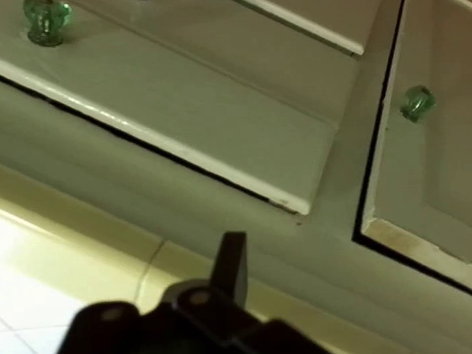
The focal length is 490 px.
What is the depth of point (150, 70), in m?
0.38
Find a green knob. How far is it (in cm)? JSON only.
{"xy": [419, 103], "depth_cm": 47.1}
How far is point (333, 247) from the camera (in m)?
0.34
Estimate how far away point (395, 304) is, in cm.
32.7
